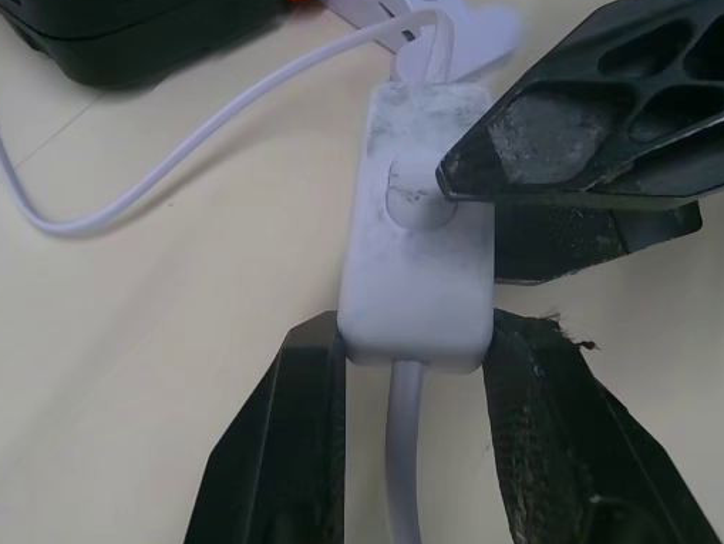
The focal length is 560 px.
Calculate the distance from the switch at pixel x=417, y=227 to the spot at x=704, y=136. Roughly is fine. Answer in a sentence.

The Euclidean distance from the switch at pixel x=417, y=227 to the spot at x=704, y=136 measures 4 centimetres.

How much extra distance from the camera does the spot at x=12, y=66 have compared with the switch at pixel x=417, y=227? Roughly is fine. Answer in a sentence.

Along the optical axis, the spot at x=12, y=66 is offset behind the switch at pixel x=417, y=227 by 16 centimetres.

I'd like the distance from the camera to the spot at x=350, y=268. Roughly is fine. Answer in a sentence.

The camera is separated from the spot at x=350, y=268 by 9 centimetres.

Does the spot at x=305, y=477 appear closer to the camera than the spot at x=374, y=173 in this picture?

yes

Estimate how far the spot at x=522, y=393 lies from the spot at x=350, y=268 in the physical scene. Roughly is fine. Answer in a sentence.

The 3D distance between the spot at x=350, y=268 and the spot at x=522, y=393 comes to 3 centimetres.

